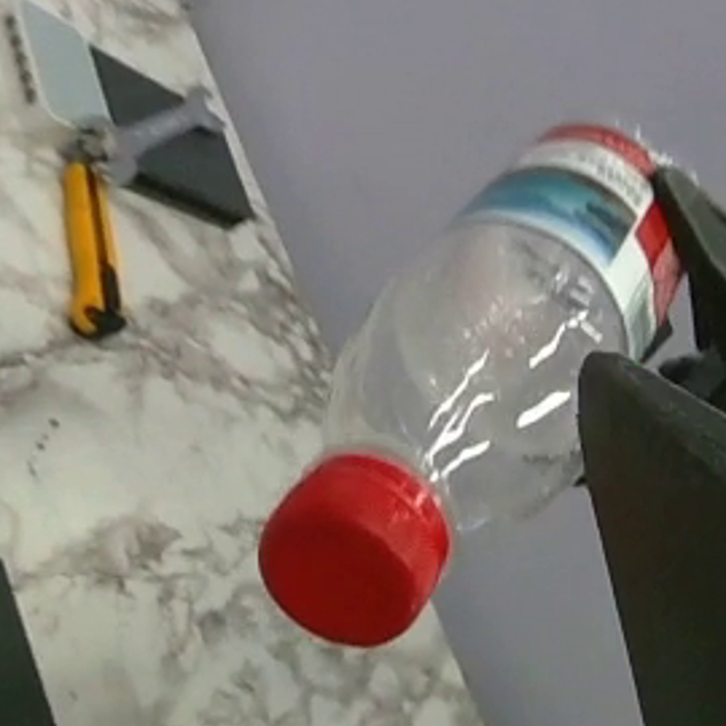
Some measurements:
With x growing to the right, is centre_x minus the red-capped bottle near 555,267's x greater than zero?
A. no
B. yes

A. no

After turning this image a quarter turn clockwise, is the red cap near 358,539 above or below the red-capped bottle near 555,267?
A. below
B. above

B. above

If the photo were flipped upside down, which of the red cap near 358,539 or the red-capped bottle near 555,267 would end up nearer the top edge?
A. the red-capped bottle
B. the red cap

B. the red cap

In a coordinate system for this image where y increases upward, would the red-capped bottle near 555,267 get a lower y value than the red cap near 358,539?
A. no
B. yes

A. no

